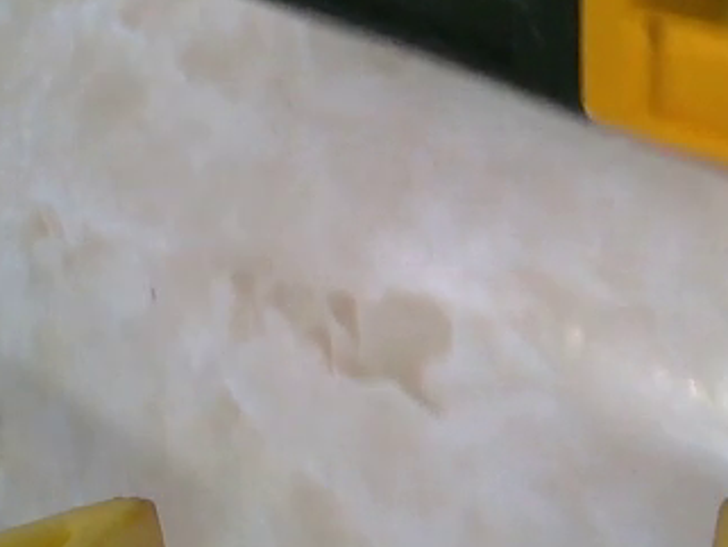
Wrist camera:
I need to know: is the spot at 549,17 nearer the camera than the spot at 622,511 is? yes
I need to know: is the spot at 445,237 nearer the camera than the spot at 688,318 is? no
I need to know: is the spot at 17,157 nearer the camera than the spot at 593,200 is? no
